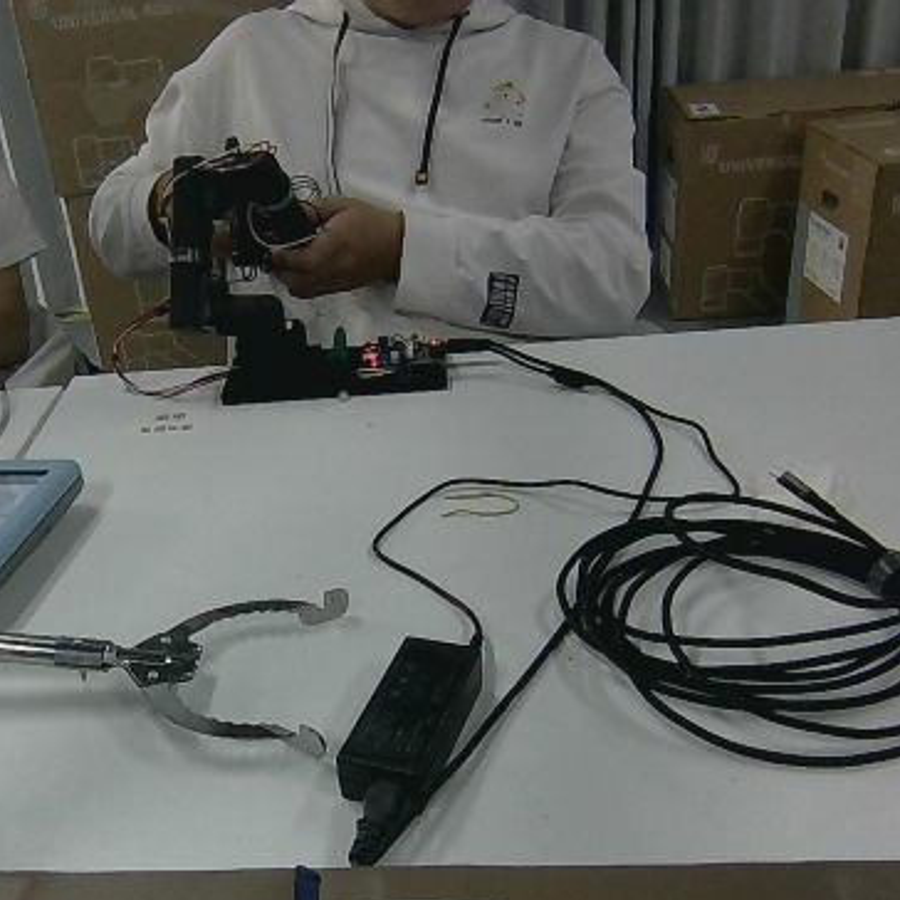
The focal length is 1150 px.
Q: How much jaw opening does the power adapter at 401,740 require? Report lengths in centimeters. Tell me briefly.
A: Side to side, the width of the power adapter at 401,740 is about 4.8 cm.
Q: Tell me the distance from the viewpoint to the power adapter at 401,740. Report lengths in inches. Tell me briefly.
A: Measured from the camera, the power adapter at 401,740 is 22.8 in away.
